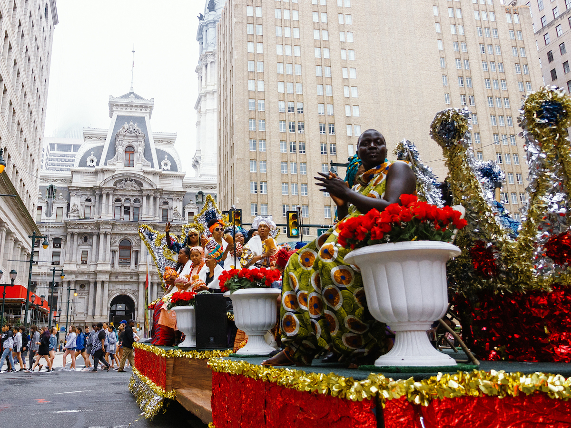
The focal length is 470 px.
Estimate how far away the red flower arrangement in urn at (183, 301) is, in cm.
593.4
